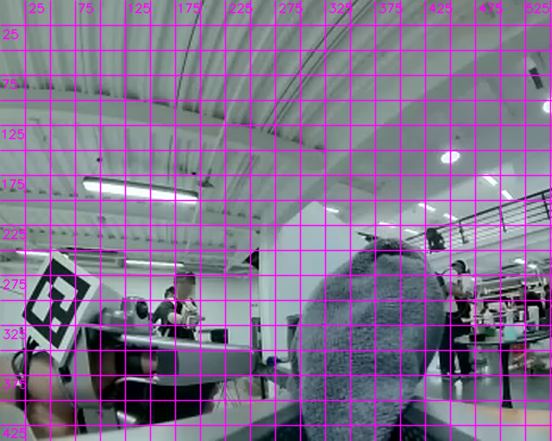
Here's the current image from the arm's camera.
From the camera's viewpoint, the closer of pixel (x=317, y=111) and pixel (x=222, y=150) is pixel (x=317, y=111).
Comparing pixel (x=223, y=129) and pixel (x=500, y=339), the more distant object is pixel (x=223, y=129).
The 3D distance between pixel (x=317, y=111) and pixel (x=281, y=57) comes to 0.60 m.
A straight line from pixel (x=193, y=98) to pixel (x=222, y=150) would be 0.72 m long.
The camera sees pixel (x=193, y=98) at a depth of 2.05 m.
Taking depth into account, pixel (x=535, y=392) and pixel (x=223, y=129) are 3.77 m apart.
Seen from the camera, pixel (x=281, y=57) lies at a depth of 1.69 m.
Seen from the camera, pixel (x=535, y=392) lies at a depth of 1.10 m.
